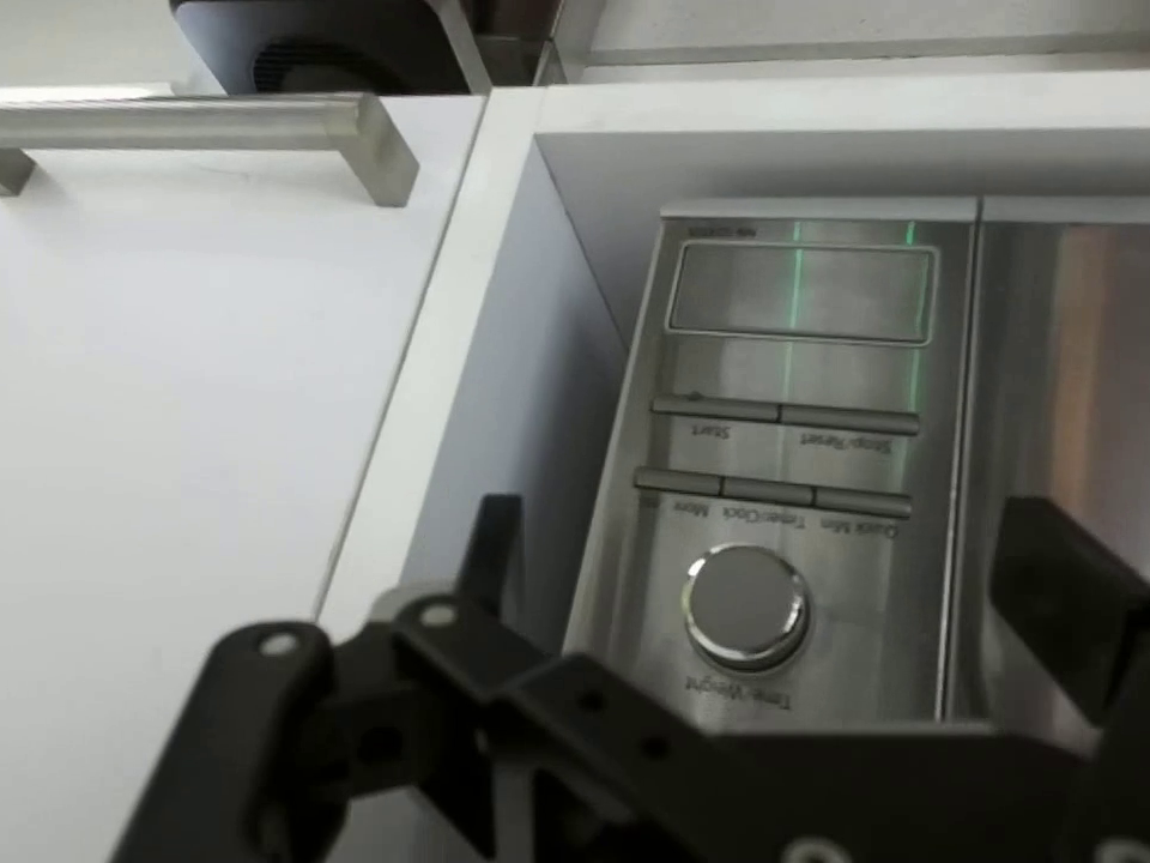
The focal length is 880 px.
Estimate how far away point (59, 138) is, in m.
0.290
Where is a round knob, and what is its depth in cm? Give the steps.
Position in the image: (745, 604)
Edges: (681, 609), (810, 609)
Size in pixels = 810 - 681 = 129 px
True size: about 2.9 cm
Depth = focal length * true size / size in pixels = 880 * 2.9 / 129 = 19.8 cm
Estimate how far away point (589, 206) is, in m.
0.307
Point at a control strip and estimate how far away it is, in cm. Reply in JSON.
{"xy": [762, 453], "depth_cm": 23.0}
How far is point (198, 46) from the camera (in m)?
0.526
